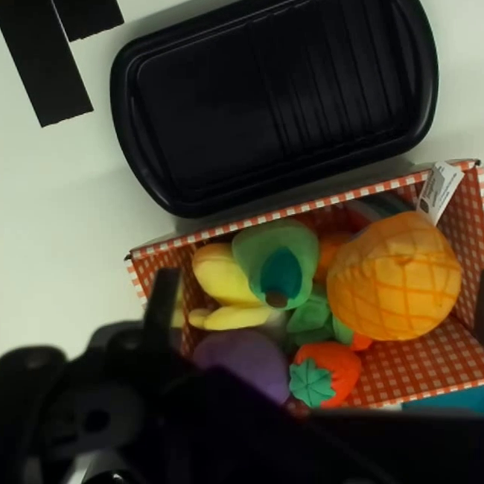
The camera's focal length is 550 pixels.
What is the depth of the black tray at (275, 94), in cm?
43.4
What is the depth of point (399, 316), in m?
0.370
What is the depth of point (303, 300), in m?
0.388
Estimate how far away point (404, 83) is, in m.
0.442
